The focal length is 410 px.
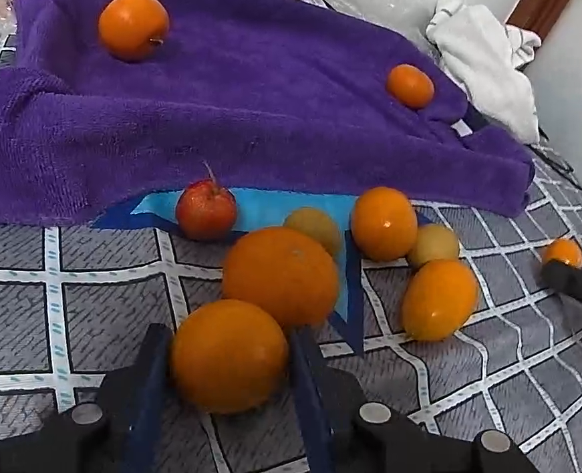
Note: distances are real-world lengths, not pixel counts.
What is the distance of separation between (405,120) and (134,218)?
0.23 meters

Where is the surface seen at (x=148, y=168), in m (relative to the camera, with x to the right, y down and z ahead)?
(-0.055, -0.026, 0.151)

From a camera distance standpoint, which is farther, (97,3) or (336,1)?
(336,1)

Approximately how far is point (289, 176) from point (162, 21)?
4.86 inches

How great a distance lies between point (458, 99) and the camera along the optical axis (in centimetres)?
33.5

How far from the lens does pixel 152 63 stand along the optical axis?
223 mm

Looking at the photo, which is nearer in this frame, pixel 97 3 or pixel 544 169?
pixel 97 3

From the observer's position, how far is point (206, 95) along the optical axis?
221 mm

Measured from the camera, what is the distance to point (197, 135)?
154mm

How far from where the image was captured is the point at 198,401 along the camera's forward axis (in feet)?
0.34

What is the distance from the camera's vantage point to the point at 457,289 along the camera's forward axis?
0.17 metres

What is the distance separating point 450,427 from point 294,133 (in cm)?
14.0

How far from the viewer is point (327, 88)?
0.29 m

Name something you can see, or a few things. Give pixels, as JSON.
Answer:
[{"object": "blue sheet", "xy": [276, 209]}]

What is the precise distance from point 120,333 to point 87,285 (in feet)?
0.07

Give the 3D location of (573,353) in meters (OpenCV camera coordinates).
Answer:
(0.189, 0.075, 0.216)

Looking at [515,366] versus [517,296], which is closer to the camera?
[515,366]

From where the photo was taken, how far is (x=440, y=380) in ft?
0.52
